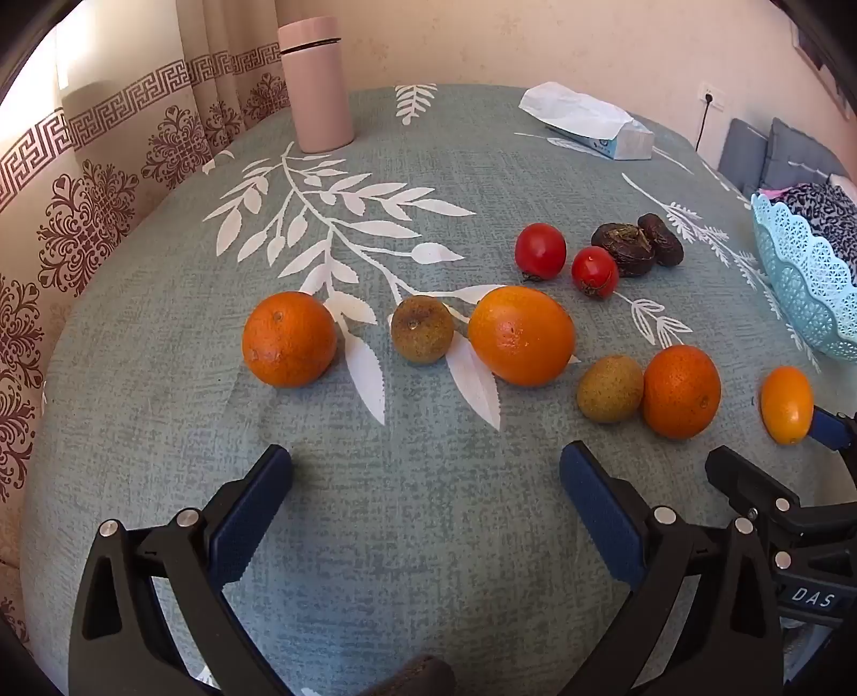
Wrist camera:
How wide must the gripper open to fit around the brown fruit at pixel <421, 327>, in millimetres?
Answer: About 25 millimetres, judging by the image.
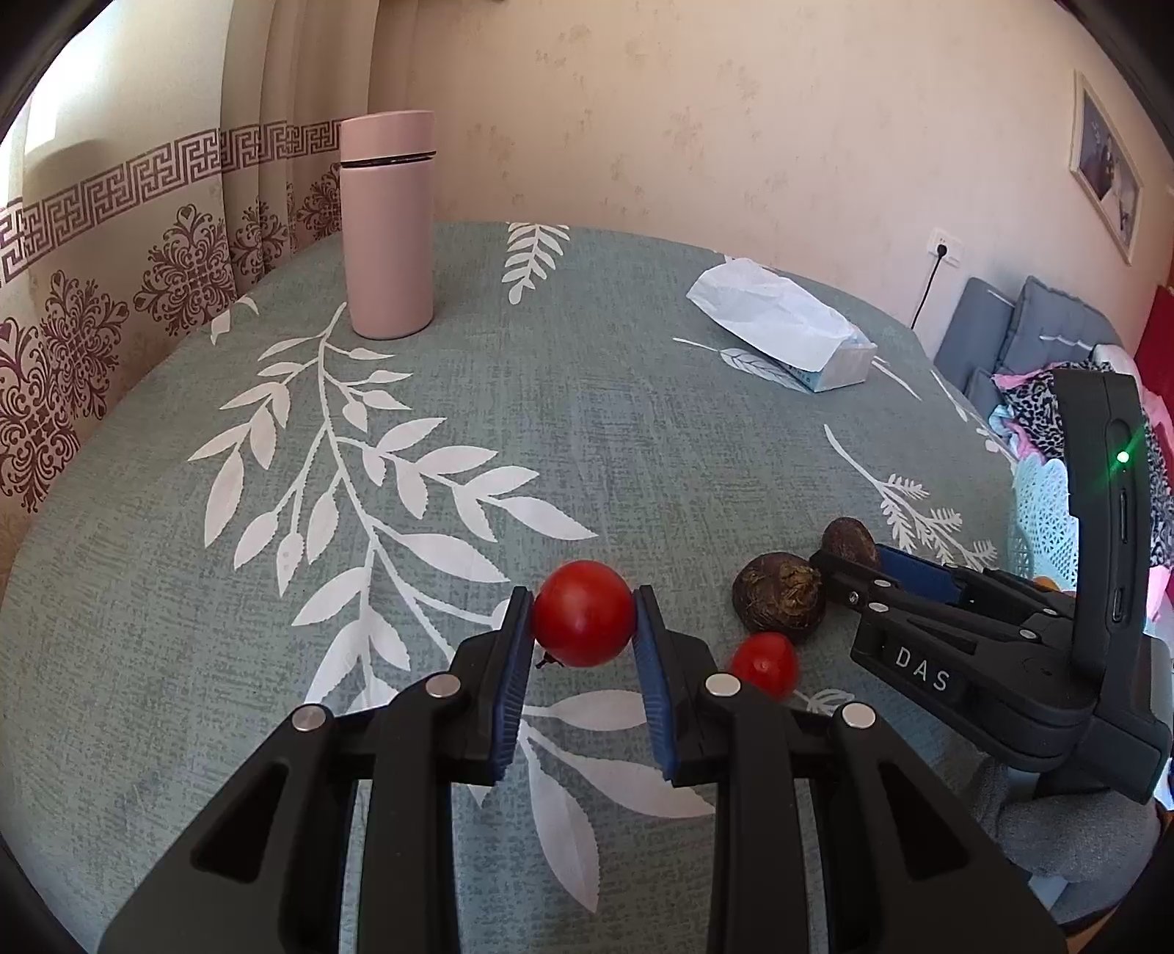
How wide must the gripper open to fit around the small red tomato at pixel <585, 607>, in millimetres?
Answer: About 26 millimetres, judging by the image.
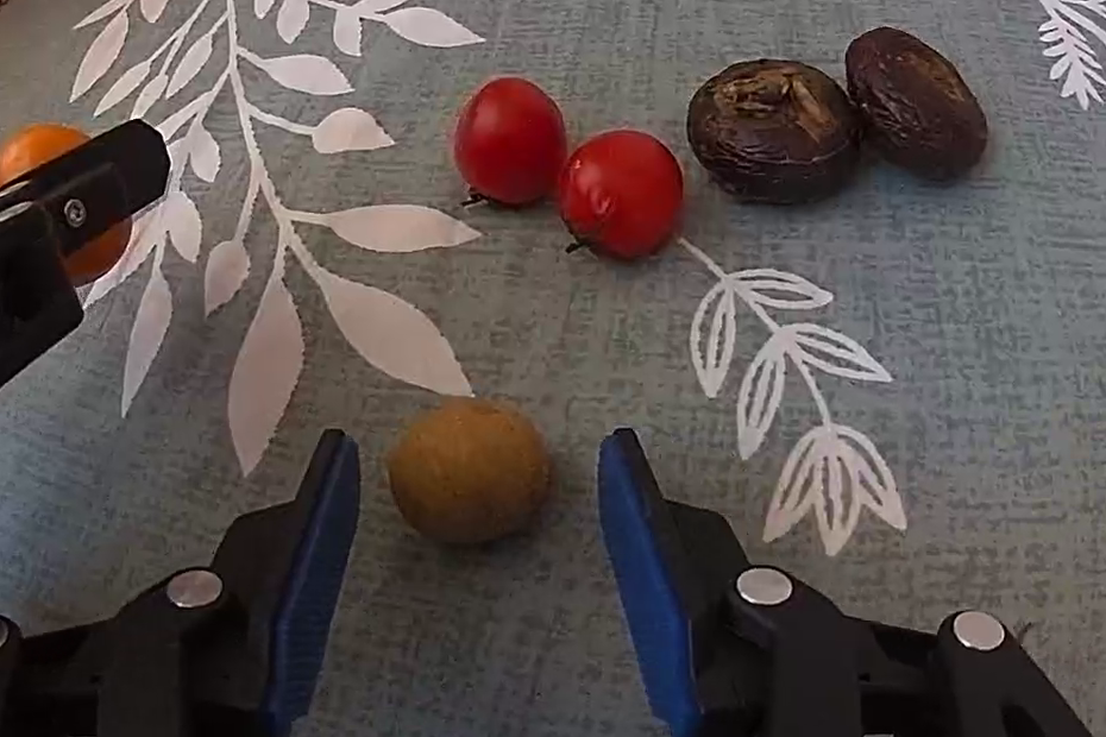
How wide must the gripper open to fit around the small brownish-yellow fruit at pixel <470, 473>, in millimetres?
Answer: About 28 millimetres, judging by the image.
